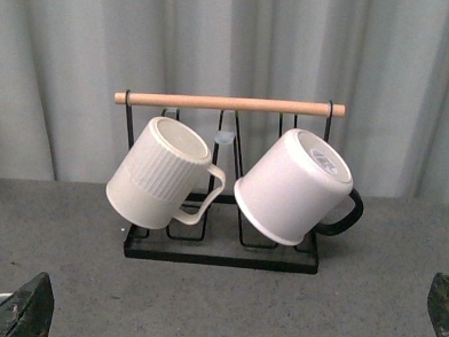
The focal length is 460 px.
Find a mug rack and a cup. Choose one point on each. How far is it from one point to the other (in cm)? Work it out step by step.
Mug rack: pixel (222, 240), depth ≈ 56.6 cm
Cup: pixel (149, 188), depth ≈ 46.3 cm
Offset in the image plane ≈ 10.4 cm
Depth offset = 56.6 − 46.3 = 10.3 cm
Total distance = √(offset in the image plane² + depth offset²) = √(10.4² + 10.3²) = 14.6 cm
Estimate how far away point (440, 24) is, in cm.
53.3
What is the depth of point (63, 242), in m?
0.56
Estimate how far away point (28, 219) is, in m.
0.60
